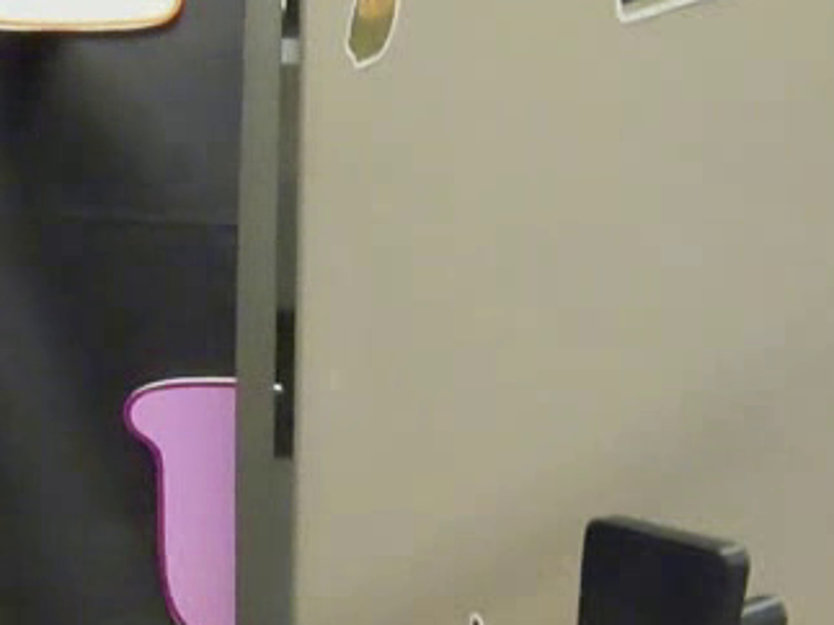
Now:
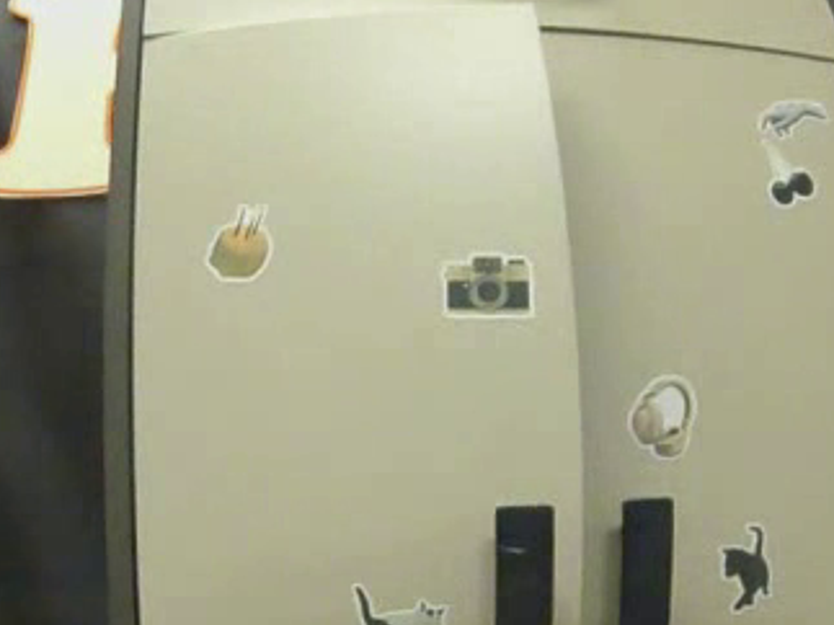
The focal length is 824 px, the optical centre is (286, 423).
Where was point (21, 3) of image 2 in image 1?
out of view
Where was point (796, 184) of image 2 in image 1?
out of view
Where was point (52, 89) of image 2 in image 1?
out of view
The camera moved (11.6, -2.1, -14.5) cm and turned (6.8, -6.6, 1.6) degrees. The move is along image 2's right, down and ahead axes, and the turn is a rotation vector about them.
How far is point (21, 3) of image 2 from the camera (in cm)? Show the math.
In image 1: out of view, so can't triangulate
Estimated depth ≈ 78.7 cm
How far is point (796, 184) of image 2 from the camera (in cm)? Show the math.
In image 1: out of view, so can't triangulate
Estimated depth ≈ 39.4 cm
